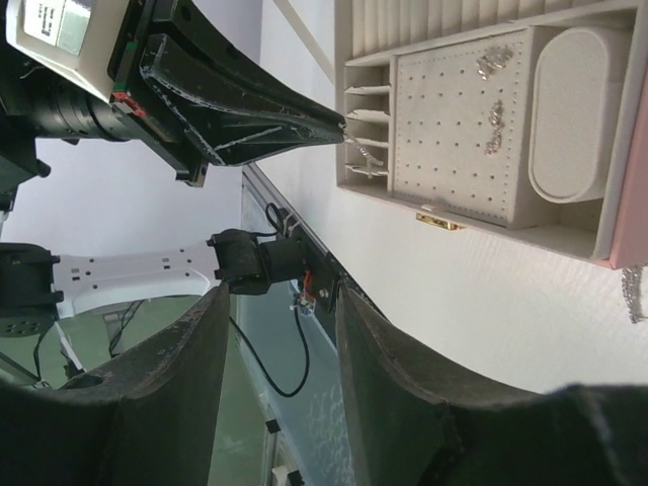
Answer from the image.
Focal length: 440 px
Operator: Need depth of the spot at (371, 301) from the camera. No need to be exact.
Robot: Roughly 52 centimeters
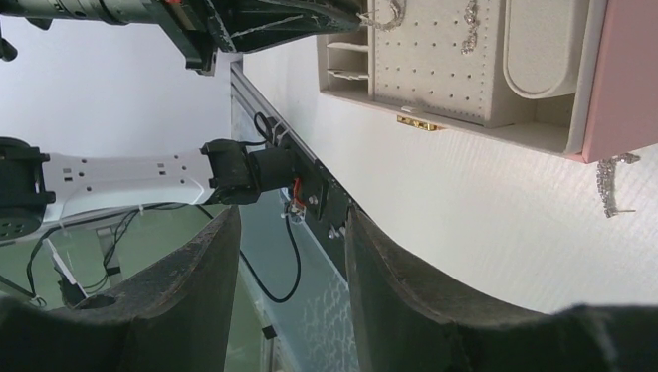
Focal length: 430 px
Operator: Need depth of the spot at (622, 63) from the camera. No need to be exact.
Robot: Roughly 18 centimeters
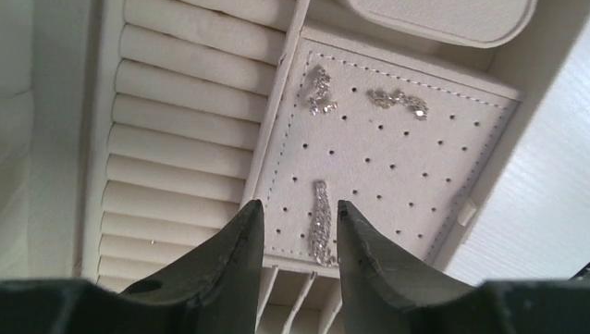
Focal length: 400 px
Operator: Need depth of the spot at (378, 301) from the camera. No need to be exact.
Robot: Roughly 6 centimeters
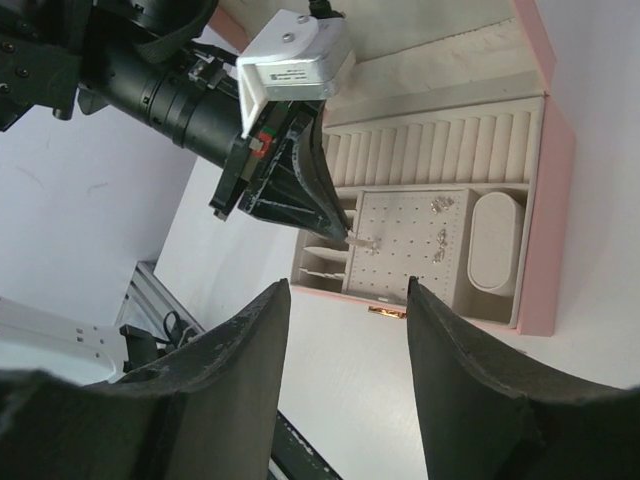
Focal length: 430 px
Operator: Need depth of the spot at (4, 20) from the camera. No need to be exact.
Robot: Roughly 22 centimeters
